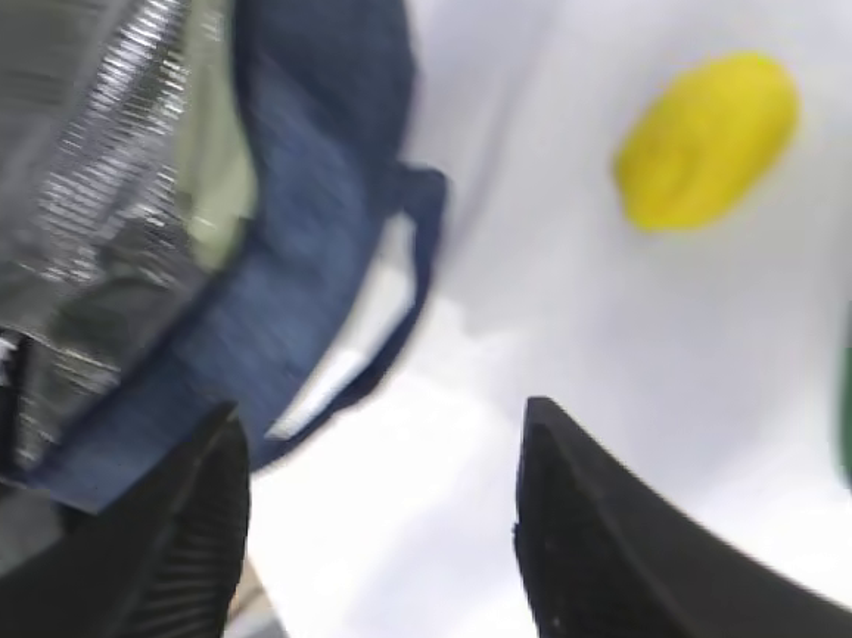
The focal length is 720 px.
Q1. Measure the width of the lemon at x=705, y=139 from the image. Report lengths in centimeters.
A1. About 4.8 centimeters.

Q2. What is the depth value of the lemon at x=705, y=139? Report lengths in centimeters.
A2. Roughly 25.0 centimeters.

